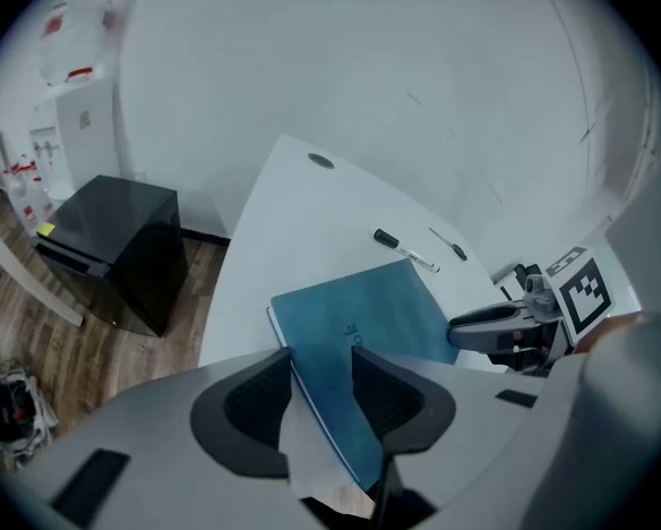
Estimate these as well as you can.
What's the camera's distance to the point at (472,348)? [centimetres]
About 15 centimetres
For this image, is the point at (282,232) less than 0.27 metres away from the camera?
Yes
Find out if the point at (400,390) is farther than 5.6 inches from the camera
No
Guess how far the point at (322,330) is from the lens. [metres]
About 0.12 metres
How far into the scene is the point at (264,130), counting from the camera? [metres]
About 0.51 metres
